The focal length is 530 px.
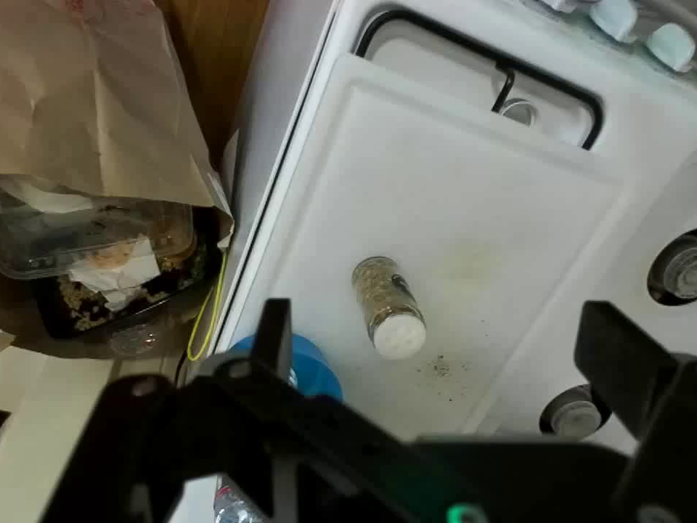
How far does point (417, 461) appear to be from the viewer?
0.079 metres

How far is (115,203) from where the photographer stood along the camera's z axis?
1.976 feet

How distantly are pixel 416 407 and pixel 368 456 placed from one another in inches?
19.16

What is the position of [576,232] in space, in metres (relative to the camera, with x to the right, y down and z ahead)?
(0.201, -0.025, 0.478)

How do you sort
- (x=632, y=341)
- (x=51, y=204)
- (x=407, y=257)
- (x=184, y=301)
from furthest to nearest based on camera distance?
1. (x=184, y=301)
2. (x=51, y=204)
3. (x=407, y=257)
4. (x=632, y=341)

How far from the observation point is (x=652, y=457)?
0.083m

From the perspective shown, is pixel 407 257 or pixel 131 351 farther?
pixel 131 351

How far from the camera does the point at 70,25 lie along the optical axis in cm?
58.8

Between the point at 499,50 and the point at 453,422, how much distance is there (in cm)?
37.0

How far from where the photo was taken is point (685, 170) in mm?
538

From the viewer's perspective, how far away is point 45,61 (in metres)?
0.522

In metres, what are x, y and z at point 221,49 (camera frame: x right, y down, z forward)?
(-0.202, -0.335, 0.838)

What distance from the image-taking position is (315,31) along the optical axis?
40.9 centimetres

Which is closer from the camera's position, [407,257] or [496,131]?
[496,131]

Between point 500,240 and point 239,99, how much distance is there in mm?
575

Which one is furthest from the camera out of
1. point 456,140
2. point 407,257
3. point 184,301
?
point 184,301

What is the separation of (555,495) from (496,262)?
1.337 feet

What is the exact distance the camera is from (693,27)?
0.555 meters

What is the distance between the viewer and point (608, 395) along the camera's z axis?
14.4 cm

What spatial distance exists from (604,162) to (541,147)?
0.199 ft

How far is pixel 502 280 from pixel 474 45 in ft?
0.667

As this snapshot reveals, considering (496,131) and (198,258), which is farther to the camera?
(198,258)

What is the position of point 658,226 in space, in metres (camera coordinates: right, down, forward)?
(0.324, -0.036, 0.569)
